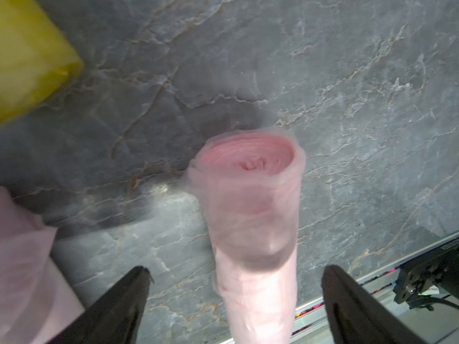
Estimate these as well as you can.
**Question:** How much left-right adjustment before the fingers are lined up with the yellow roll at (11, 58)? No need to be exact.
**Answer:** 55mm to the left

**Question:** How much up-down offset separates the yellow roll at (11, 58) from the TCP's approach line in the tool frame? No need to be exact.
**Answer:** 88mm up

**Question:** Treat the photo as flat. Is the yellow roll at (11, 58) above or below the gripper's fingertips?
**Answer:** above

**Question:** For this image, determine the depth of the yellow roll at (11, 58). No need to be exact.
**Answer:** 50mm

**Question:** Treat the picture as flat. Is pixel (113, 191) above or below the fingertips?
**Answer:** above

